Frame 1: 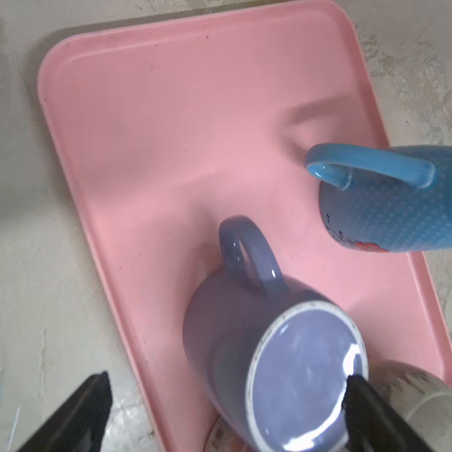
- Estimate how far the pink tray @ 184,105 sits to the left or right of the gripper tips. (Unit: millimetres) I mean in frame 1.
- left 28 mm
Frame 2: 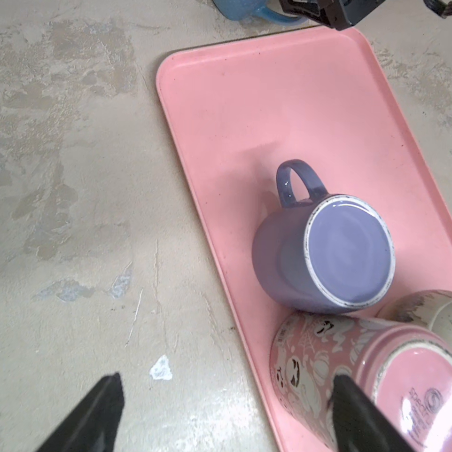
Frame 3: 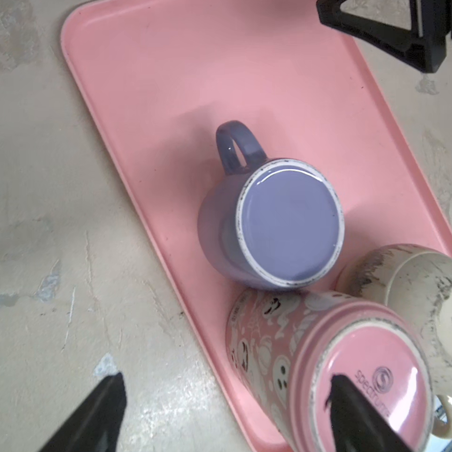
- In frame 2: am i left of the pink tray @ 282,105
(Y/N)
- Y
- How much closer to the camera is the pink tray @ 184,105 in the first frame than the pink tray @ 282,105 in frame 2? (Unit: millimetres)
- 107 mm
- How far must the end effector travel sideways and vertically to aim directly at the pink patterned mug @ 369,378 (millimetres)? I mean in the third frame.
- right 74 mm and down 68 mm
